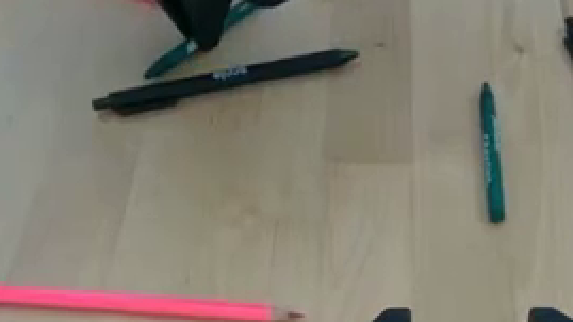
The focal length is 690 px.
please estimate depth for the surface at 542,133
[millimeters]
366 millimeters
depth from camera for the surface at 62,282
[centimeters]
33.7 centimeters
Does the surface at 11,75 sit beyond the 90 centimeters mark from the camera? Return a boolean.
False
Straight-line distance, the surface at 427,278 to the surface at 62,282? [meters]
0.170 meters
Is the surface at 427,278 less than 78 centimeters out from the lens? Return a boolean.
True
